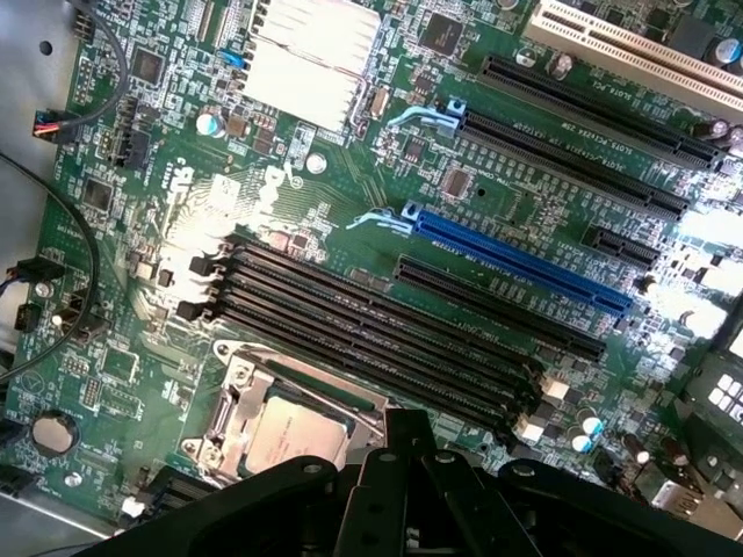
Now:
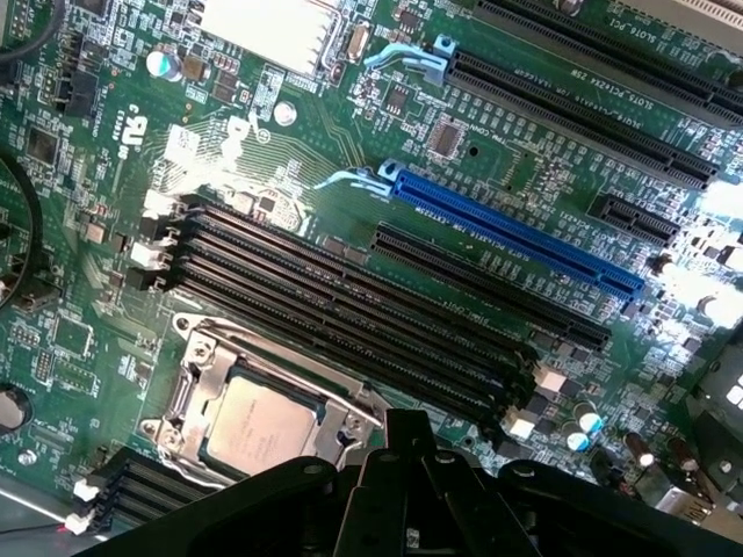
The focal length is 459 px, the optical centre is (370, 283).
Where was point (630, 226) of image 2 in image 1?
[618, 253]
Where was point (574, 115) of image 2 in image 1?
[566, 162]
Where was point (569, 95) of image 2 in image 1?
[561, 144]
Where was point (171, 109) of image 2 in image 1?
[214, 161]
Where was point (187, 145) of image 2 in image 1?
[229, 192]
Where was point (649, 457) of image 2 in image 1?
[645, 455]
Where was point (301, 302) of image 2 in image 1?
[331, 327]
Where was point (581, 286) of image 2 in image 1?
[578, 305]
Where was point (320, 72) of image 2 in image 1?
[347, 128]
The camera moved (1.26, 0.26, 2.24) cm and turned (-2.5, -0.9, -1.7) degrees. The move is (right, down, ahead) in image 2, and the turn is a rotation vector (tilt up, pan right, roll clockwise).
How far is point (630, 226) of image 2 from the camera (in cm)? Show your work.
Same point in image 1: (618, 253)
Lens distortion: small
Corrected for the turn = (618, 253) rotated by (2.5, 0.9, 1.7) degrees = (629, 240)
Parallax in y = 240 - 226 = 14 px
Pixels from centre = 240 - 283 = -43 px
Depth = (focal length * move down - pixels from centre * move ahead) / parallax = (459 * 0.26 - (-43) * 2.24) / 14 = (119.34 - (-96.32)) / 14 = 215.66 / 14 = 15.4 cm
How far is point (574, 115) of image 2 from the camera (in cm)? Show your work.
Same point in image 1: (566, 162)
Lens distortion: small
Corrected for the turn = (566, 162) rotated by (2.5, 0.9, 1.7) degrees = (581, 146)
Parallax in y = 146 - 115 = 31 px
Pixels from centre = 146 - 283 = -137 px
Depth = (focal length * move down - pixels from centre * move ahead) / parallax = (459 * 0.26 - (-137) * 2.24) / 31 = (119.34 - (-306.88)) / 31 = 426.22 / 31 = 13.7 cm
